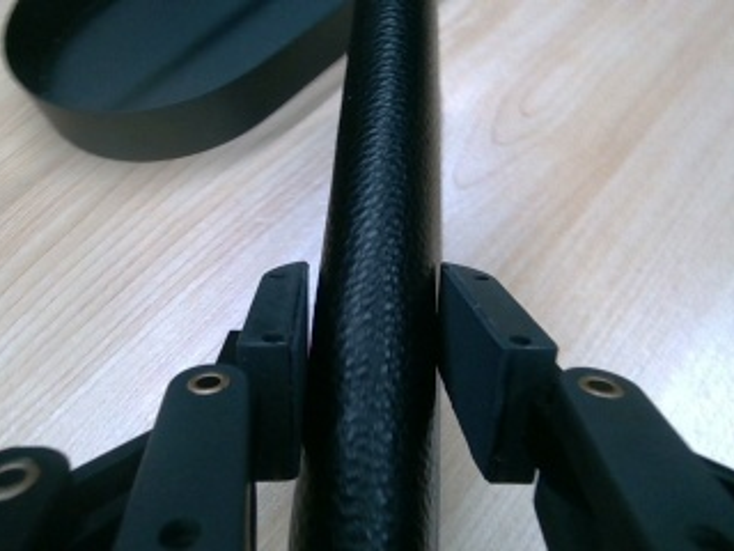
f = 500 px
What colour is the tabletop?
light wood brown
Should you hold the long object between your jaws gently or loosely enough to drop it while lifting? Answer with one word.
gently
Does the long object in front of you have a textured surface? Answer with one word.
yes
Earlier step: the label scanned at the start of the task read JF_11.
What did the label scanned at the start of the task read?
JF_11
Does the gap between the lens and the spot at column 379, row 288 exceed 6 centimeters? (Y/N)
Y
